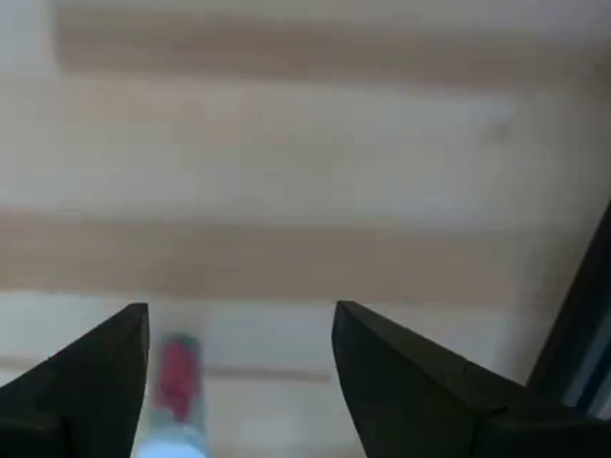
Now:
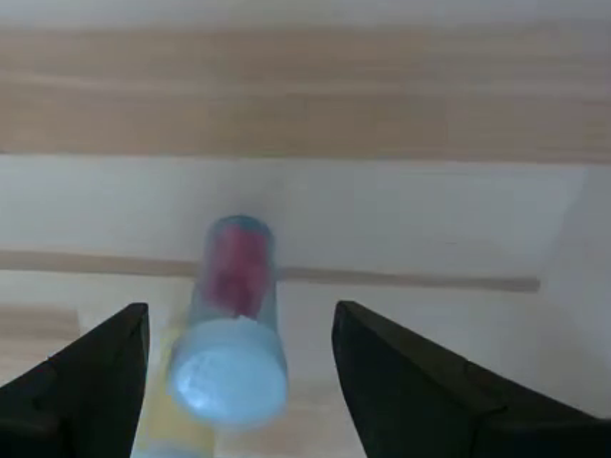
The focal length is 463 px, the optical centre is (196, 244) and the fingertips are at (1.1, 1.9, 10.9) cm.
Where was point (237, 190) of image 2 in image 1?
[177, 315]
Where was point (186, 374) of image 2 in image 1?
out of view
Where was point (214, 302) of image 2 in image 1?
[161, 407]
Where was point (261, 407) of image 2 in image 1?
out of view
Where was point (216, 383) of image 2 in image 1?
out of view
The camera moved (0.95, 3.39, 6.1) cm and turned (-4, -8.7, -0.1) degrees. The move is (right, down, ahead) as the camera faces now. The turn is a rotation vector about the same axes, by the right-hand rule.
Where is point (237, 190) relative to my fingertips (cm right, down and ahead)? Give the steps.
Same point in image 1: (177, 315)
Lens distortion: small
Corrected for the turn = (177, 315) rotated by (4, 8.7, 0.1) degrees = (247, 282)
Parallax in y = 282 - 190 = 92 px
Pixels from centre = 282 - 244 = 38 px
Depth = (focal length * move down - pixels from centre * move ahead) / parallax = (463 * 3.39 - 38 * 6.1) / 92 = (1569.57 - 231.8) / 92 = 1337.77 / 92 = 14.5 cm
Right of the camera = (x - centre x) * depth / focal length = (237 - 196) * 14.5 / 463 = 1.3 cm
Down from the camera = (y - centre y) * depth / focal length = (190 - 244) * 14.5 / 463 = -1.7 cm
Offset = (right, down, depth) - fingertips = (1.3, -1.7, 14.5) - (1.1, 1.9, 10.9) = (0.2, -3.6, 3.6) cm
Between the fingers? no
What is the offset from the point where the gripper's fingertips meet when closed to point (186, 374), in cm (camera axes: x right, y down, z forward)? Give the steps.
Same point in image 1: out of view, so can't triangulate
Depth ~ 9.8 cm
Right of the camera = (x - centre x) * depth / focal length = (186 - 196) * 9.8 / 463 = -0.2 cm
Down from the camera = (y - centre y) * depth / focal length = (374 - 244) * 9.8 / 463 = 2.8 cm
Offset = (right, down, depth) - fingertips = (-0.2, 2.8, 9.8) - (1.1, 1.9, 10.9) = (-1.3, 0.9, -1.1) cm
Between the fingers? yes
